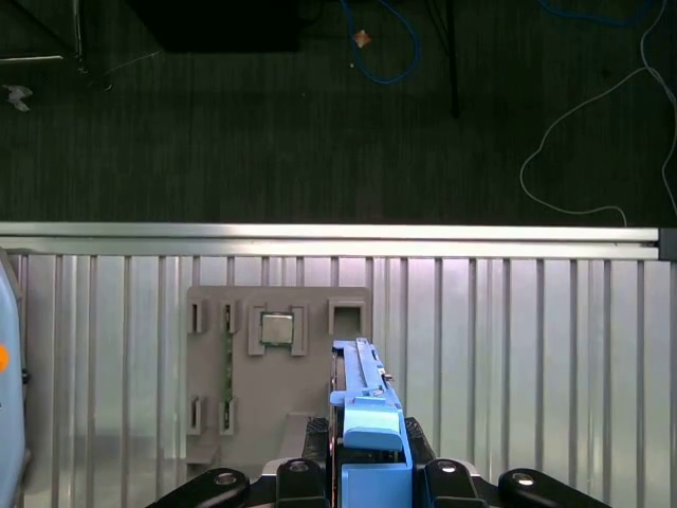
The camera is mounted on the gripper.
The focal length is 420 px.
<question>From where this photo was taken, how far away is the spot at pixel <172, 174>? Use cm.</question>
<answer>approx. 128.8cm</answer>
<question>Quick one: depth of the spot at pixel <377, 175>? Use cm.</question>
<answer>approx. 130.3cm</answer>
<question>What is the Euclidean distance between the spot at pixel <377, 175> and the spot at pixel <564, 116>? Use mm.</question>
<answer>approx. 632mm</answer>
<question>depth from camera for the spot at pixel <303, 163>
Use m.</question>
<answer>approx. 1.297m</answer>
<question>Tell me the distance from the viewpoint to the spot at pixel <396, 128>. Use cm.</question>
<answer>approx. 130.6cm</answer>
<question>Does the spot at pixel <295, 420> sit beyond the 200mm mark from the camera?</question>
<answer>yes</answer>
